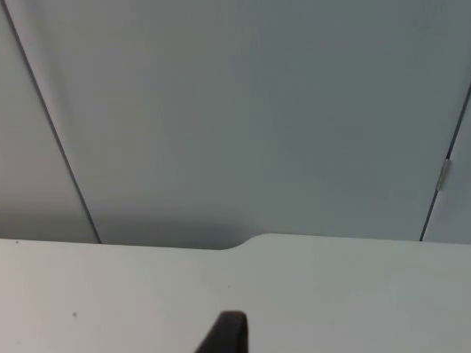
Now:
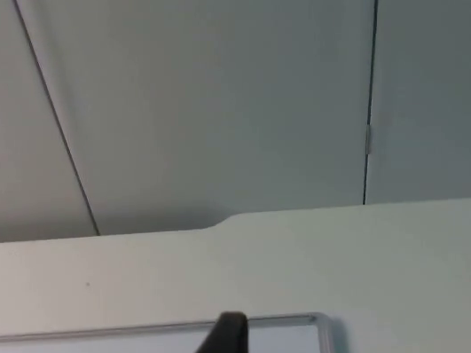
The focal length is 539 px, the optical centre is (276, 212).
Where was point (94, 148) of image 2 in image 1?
[92, 148]
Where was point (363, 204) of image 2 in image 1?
[420, 241]
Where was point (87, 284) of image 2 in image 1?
[74, 319]
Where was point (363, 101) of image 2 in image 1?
[446, 132]
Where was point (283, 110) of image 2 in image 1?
[338, 131]
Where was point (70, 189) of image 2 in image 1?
[63, 187]
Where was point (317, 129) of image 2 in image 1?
[379, 156]
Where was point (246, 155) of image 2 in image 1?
[282, 175]
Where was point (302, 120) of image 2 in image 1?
[361, 145]
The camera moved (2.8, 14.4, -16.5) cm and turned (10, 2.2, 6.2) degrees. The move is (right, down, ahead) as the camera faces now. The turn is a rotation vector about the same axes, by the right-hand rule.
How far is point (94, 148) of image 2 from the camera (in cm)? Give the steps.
Match in image 1: (92, 148)
Lens distortion: small
Without the rotation = (92, 148) rotated by (-10, -2.2, -6.2) degrees = (68, 264)
Shift in y = 264 - 148 = 116 px
Pixels from centre = 264 - 212 = 52 px
Depth = (focal length * move down - pixels from centre * move ahead) / shift = (539 * 14.4 - 52 * (-16.5)) / 116 = (7761.6 - (-858)) / 116 = 8619.6 / 116 = 74.3 cm
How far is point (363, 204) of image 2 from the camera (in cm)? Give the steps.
Match in image 1: (420, 241)
Lens distortion: small
Without the rotation = (420, 241) rotated by (-10, -2.2, -6.2) degrees = (408, 321)
Shift in y = 321 - 204 = 117 px
Pixels from centre = 321 - 212 = 109 px
Depth = (focal length * move down - pixels from centre * move ahead) / shift = (539 * 14.4 - 109 * (-16.5)) / 117 = (7761.6 - (-1798.5)) / 117 = 9560.1 / 117 = 81.7 cm
